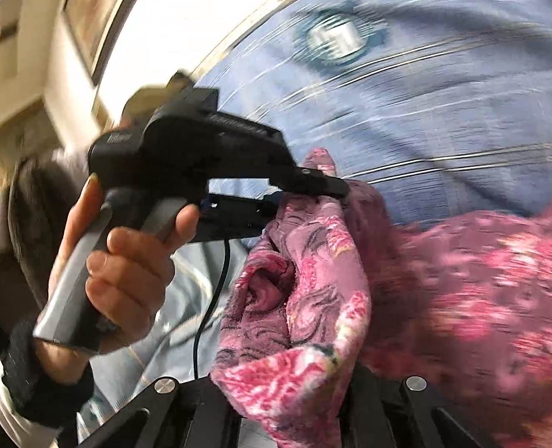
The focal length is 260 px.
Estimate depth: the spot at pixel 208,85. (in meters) 0.526
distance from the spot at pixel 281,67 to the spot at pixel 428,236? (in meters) 0.349
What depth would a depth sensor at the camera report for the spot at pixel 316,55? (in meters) 0.334
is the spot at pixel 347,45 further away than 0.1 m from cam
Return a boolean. true
